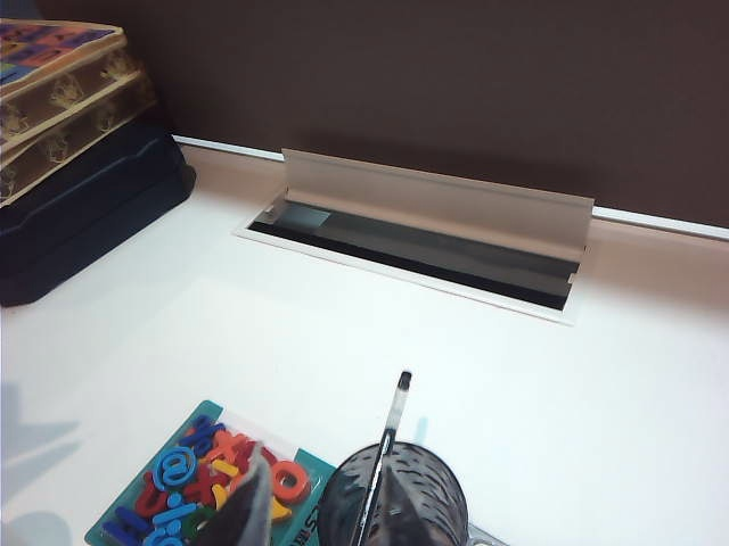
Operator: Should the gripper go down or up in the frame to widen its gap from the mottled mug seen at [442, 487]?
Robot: up
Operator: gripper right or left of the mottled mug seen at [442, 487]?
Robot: left
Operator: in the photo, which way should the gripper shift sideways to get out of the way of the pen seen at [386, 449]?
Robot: left
